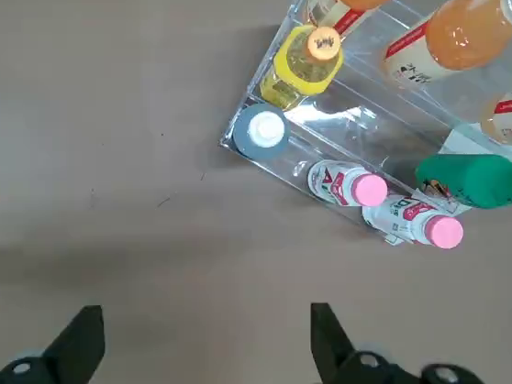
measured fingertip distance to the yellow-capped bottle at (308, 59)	23.6 centimeters
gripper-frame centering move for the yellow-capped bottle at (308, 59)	right 7.7 centimeters, then up 14.3 centimeters
